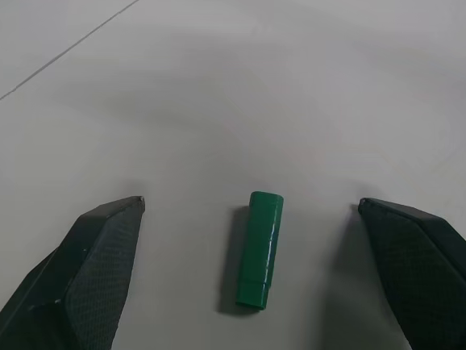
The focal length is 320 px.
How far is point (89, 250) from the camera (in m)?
0.06
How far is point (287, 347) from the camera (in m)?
0.08
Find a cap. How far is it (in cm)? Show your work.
Pixel: (260, 247)
Opposite edges: (250, 306), (268, 193)
Size in pixels = sqrt((268 - 250)**2 + (306 - 193)**2) = 114 px
Real size ~ 3.2 cm
Depth = focal length * real size / size in pixels = 320 * 3.2 / 114 = 9.0 cm
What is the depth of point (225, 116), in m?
0.12
